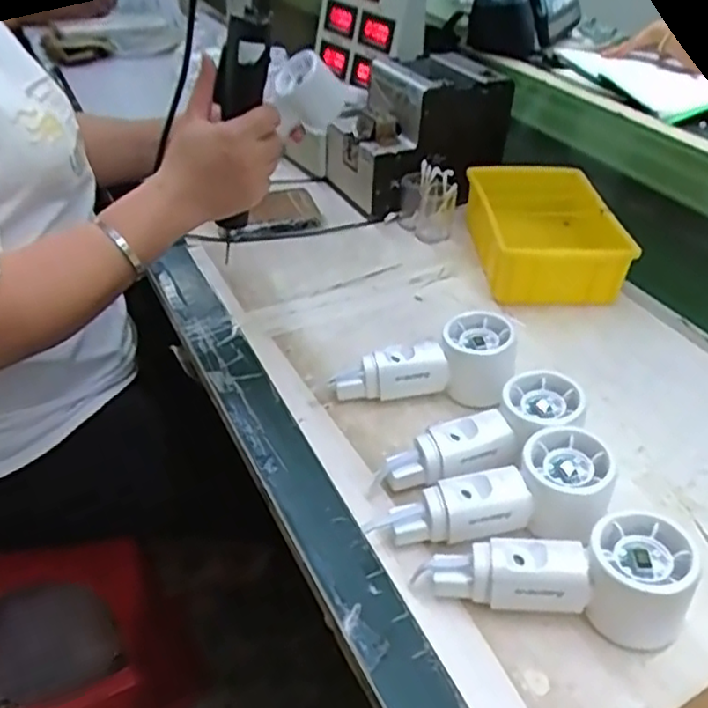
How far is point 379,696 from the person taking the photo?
0.38 m

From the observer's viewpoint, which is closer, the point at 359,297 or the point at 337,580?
the point at 337,580

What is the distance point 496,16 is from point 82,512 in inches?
47.55

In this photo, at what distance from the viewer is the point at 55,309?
22.41 inches

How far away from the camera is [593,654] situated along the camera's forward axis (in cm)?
39.7

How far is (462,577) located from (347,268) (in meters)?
0.38

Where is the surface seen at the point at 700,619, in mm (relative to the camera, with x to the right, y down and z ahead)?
(209, 160, 414)

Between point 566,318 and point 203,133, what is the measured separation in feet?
1.23

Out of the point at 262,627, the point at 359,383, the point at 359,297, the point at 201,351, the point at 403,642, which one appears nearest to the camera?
the point at 403,642

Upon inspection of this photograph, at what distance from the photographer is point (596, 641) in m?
0.40

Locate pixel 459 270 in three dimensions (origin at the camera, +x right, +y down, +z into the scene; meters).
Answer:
(0.113, -0.089, 0.736)

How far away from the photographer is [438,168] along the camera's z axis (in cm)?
79.1

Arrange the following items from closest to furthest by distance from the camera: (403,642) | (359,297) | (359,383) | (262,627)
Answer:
(403,642)
(359,383)
(359,297)
(262,627)

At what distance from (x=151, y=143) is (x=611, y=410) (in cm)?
58.5

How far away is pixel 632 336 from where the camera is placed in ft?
2.10

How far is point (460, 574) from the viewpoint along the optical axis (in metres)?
0.41

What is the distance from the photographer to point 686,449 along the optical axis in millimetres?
531

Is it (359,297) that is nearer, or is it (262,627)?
(359,297)

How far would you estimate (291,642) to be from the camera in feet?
3.59

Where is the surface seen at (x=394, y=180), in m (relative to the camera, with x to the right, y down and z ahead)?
(0.047, -0.200, 0.792)

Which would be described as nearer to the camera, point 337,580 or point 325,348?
point 337,580

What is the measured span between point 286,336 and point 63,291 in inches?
7.54

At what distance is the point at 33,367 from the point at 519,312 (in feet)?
1.58
